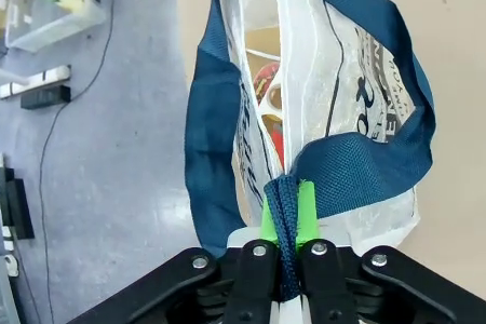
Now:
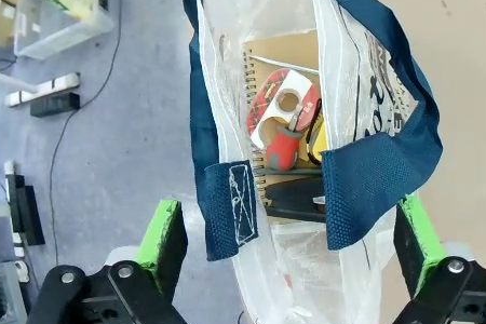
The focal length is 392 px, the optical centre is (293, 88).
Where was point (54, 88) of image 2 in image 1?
[45, 80]
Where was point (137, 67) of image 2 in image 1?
[129, 60]
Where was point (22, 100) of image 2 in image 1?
[12, 93]
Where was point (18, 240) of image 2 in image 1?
[8, 234]
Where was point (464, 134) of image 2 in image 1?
[463, 134]
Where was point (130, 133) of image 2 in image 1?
[120, 126]
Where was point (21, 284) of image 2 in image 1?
[10, 278]
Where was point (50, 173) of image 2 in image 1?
[40, 166]
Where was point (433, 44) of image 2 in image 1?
[432, 41]
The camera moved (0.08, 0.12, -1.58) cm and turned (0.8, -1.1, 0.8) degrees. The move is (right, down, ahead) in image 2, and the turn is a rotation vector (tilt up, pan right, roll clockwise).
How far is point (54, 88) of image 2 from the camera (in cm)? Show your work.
Match in image 1: (45, 80)
Lens distortion: too large to triangulate
Depth by eye ≈ 165.8 cm
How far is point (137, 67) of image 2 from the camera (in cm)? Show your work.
Match in image 1: (129, 60)
Lens distortion: too large to triangulate
Depth by eye ≈ 160.8 cm
